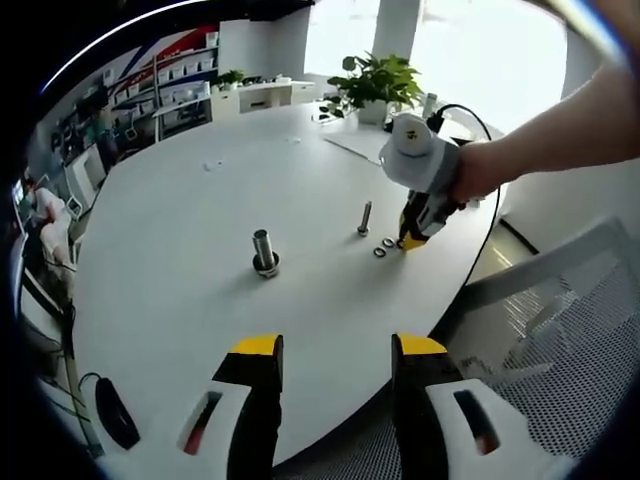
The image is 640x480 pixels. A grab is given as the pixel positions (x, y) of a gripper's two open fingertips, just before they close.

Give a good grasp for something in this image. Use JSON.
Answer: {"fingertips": [[248, 256], [280, 248]]}

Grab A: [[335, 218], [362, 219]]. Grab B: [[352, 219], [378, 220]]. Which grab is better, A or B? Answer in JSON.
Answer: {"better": "B", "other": "finger_hits_object"}

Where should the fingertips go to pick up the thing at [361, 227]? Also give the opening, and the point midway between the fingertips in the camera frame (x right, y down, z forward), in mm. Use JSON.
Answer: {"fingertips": [[353, 220], [376, 217]], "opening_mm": 40, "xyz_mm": [49, -37, 323]}

